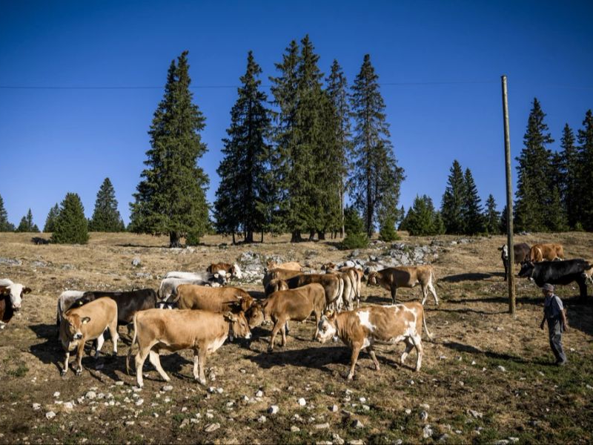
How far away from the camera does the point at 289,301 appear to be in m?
12.1

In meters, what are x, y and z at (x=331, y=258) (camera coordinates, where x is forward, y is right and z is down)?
(29.46, 2.76, 2.80)

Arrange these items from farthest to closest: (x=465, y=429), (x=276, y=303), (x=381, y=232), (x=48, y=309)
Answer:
(x=381, y=232) → (x=48, y=309) → (x=276, y=303) → (x=465, y=429)

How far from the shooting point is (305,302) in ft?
40.6

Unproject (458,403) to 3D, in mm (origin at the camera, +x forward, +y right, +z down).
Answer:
(7819, 3402, 3787)

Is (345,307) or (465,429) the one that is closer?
(465,429)

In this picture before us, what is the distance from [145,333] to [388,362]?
20.7ft

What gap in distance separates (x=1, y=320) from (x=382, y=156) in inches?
1474

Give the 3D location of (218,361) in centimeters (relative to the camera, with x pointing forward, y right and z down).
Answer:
(1053, -215, 383)

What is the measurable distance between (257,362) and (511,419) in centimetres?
618

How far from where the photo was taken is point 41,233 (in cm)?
7010

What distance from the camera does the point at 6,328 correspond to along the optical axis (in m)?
13.6

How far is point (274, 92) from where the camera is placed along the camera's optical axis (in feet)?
132

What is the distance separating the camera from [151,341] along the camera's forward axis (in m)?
8.95

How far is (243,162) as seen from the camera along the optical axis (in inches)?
1609

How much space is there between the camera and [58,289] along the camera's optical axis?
1898cm

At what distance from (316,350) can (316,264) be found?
16115 millimetres

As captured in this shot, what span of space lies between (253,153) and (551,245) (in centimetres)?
2866

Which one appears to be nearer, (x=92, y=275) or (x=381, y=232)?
(x=92, y=275)

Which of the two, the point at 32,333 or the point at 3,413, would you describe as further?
the point at 32,333

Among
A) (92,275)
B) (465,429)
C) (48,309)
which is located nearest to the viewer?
(465,429)

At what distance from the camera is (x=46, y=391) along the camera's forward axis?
340 inches

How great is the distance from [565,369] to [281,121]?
3487 cm
